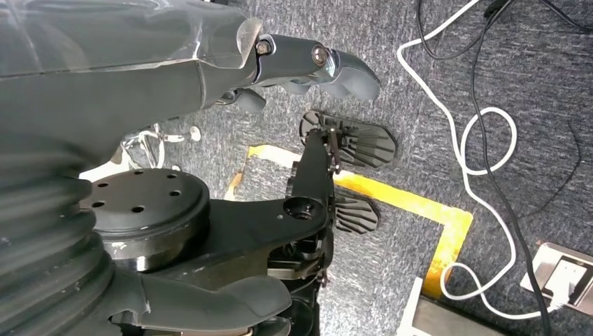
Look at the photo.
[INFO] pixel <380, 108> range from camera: 65 cm.
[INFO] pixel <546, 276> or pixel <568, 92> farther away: Pixel <546, 276>.
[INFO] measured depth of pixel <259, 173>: 91 cm.
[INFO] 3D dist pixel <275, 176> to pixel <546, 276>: 64 cm.
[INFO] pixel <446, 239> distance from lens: 66 cm.
